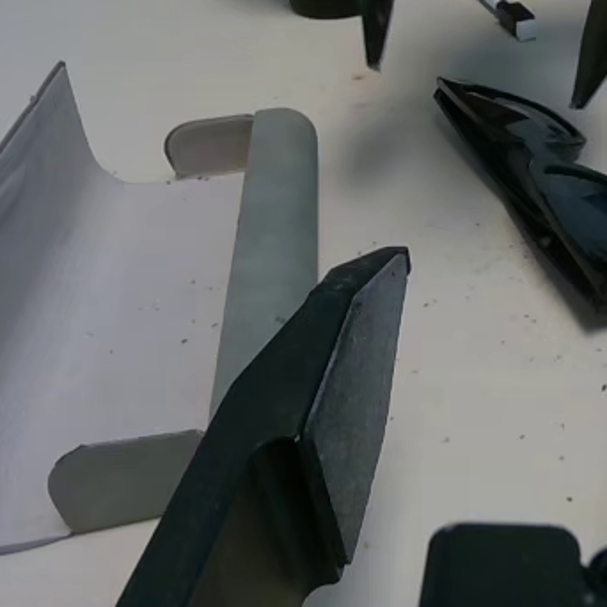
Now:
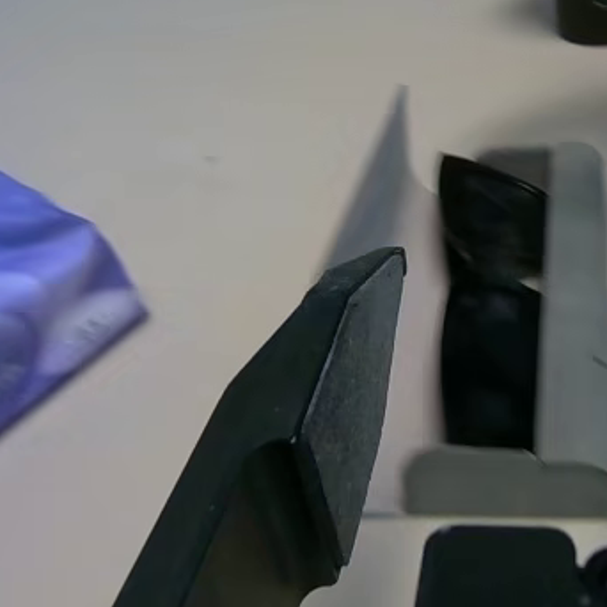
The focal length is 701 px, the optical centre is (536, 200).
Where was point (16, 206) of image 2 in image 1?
out of view
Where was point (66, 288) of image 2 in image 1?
out of view
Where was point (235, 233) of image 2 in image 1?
out of view
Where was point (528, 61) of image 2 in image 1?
[254, 37]
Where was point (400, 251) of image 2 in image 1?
on the gripper
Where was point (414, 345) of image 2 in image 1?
[92, 342]
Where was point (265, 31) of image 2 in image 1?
out of view
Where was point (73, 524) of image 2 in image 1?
out of view
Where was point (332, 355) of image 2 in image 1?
on the gripper
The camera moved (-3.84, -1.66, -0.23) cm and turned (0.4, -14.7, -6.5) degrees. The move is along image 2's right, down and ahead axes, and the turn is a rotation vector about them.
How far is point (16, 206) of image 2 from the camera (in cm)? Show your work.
In image 1: out of view, so can't triangulate
Estimated depth: about 21.9 cm
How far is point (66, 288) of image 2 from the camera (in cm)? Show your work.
In image 1: out of view, so can't triangulate
Estimated depth: about 22.2 cm
